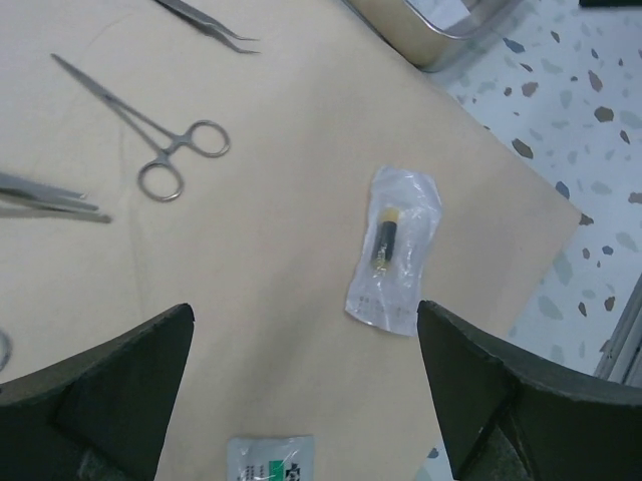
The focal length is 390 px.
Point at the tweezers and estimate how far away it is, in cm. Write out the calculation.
Location: (45, 197)
Edge pixels: (51, 212), (58, 187)
Span in pixels = √((58 - 51)² + (212 - 187)²) = 26 px
True span ≈ 1.5 cm
Depth = focal length × true span / span in pixels = 390 × 1.5 / 26 = 22.5 cm
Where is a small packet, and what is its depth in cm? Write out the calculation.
Location: (404, 210)
Edge pixels: (364, 244), (425, 256)
Span in pixels = √((425 - 364)² + (256 - 244)²) = 62 px
True span ≈ 4.3 cm
Depth = focal length × true span / span in pixels = 390 × 4.3 / 62 = 27.0 cm
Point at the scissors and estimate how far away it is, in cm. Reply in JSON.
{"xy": [121, 109], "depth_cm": 25.0}
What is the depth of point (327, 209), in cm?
25.9
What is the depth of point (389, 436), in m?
0.23
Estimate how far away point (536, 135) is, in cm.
31.8
